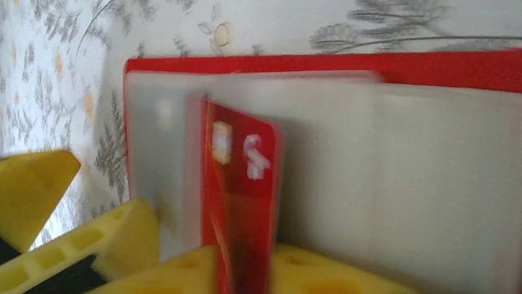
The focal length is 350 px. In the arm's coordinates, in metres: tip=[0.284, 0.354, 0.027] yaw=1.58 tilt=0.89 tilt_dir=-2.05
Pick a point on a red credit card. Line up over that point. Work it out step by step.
Red credit card: pixel (242, 152)
Going straight down, the gripper lands at: (244, 261)
Gap right in the picture ≈ 0.000 m
Gap up in the picture ≈ 0.029 m
Picture right, in the arm's axes = (cos(yaw), sin(yaw)) = (cos(1.58), sin(1.58)) = (-0.009, 1.000)
Picture up, in the arm's axes = (-sin(yaw), cos(yaw)) = (-1.000, -0.009)
Move = gap right * picture right + gap up * picture up = 0.000 * (-0.009, 1.000) + 0.029 * (-1.000, -0.009) = (-0.029, 0.000) m
Target = tip + move = (0.284, 0.354) + (-0.029, 0.000) = (0.255, 0.354) m
Distance to move = sqrt((-0.029)^2 + 0.000^2) = 0.029 m
Already lined up (within 0.02 m)? 0.029 >= 0.02, so no
